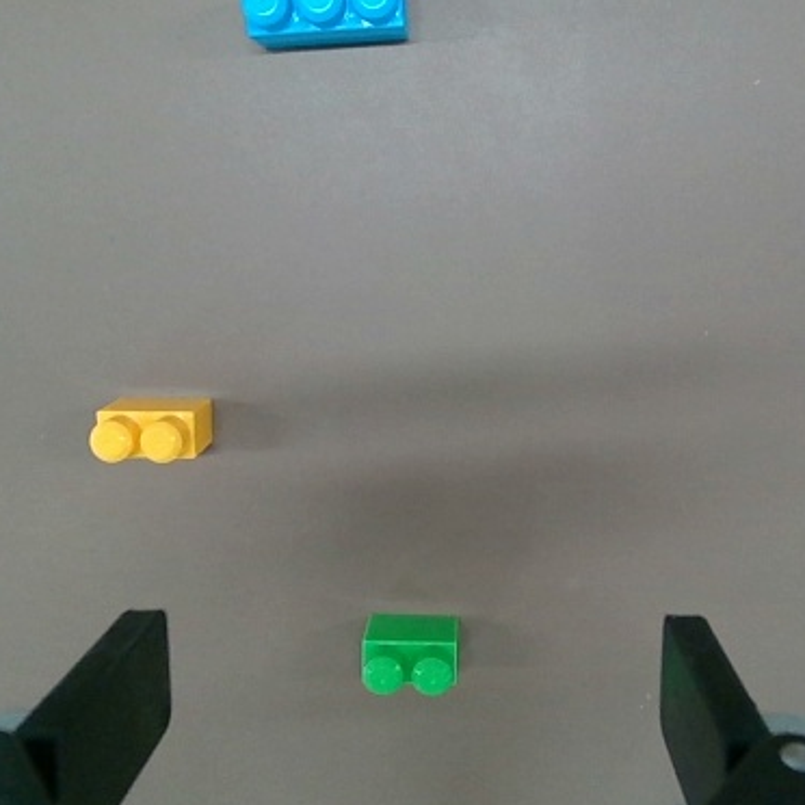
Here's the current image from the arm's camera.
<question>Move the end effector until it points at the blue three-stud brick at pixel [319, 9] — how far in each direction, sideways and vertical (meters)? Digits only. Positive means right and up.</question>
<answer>[-0.079, +0.212]</answer>
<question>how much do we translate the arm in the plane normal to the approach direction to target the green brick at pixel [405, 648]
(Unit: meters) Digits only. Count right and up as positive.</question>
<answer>[-0.034, -0.191]</answer>
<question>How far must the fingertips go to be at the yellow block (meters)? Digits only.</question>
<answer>0.416</answer>
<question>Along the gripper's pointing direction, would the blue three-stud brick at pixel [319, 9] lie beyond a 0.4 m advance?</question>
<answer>Nope.</answer>
